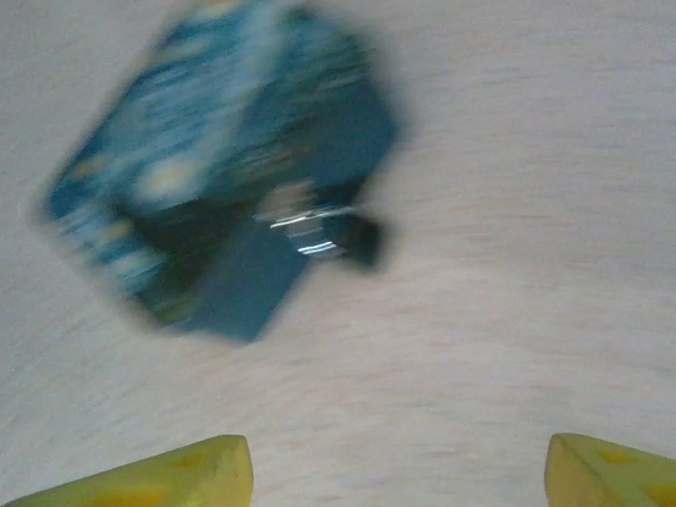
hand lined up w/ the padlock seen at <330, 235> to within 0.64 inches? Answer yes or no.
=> No.
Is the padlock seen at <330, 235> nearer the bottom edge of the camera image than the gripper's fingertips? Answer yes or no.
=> No.
